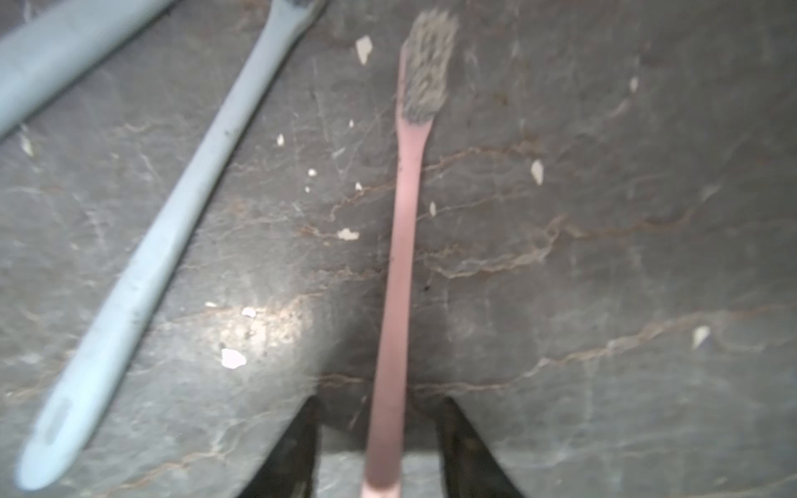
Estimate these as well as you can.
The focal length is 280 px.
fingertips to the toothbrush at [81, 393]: 9.8 centimetres
